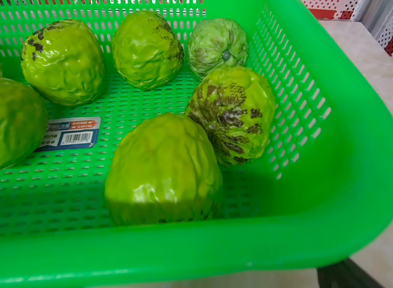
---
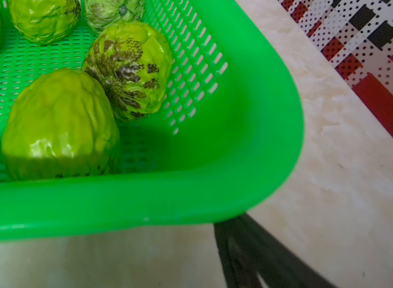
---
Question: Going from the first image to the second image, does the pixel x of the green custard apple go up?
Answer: no

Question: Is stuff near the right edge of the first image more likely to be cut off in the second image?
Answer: no

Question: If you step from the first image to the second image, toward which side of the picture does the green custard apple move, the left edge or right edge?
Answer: left edge

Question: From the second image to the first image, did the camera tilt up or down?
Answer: up

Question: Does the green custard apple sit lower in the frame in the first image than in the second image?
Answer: yes

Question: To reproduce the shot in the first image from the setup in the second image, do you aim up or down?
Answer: up

